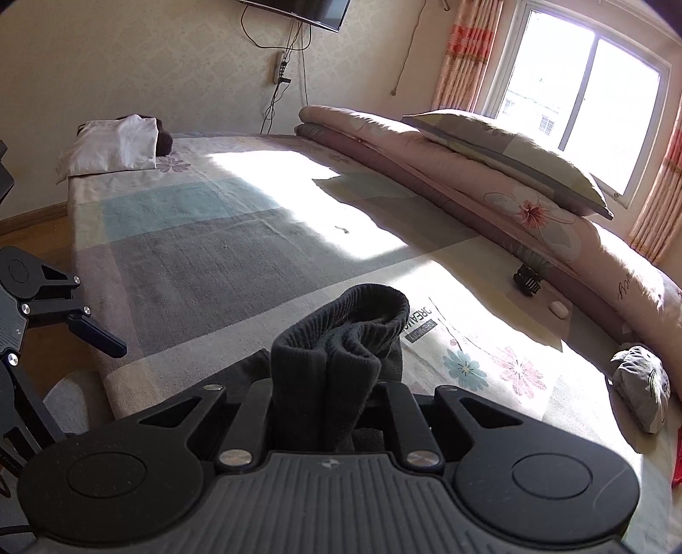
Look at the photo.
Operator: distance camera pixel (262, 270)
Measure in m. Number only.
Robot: 0.436
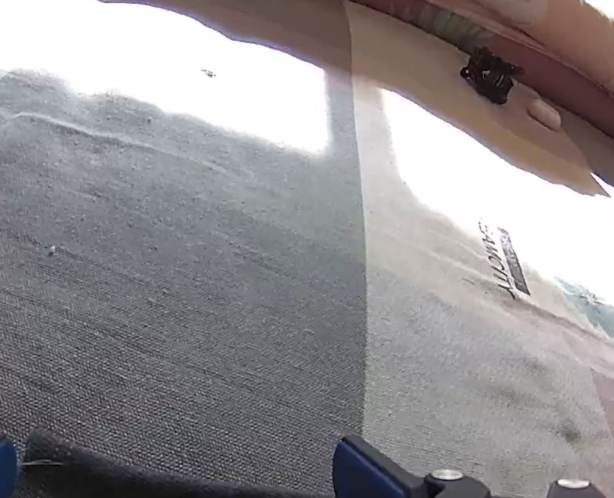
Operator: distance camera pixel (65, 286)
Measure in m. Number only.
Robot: 0.222
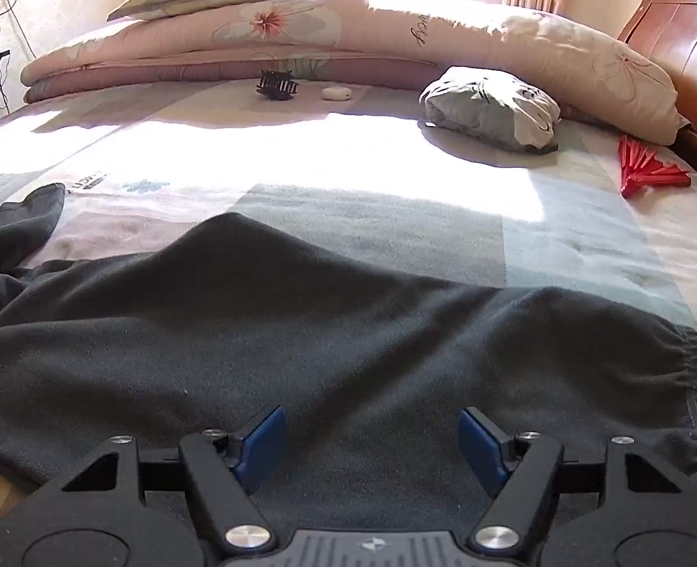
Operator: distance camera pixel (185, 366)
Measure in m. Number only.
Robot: 0.213
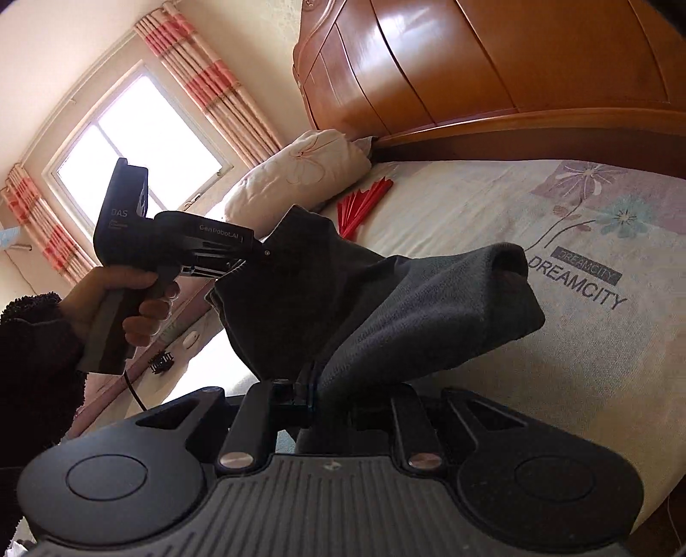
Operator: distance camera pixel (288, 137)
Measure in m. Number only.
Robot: 2.280
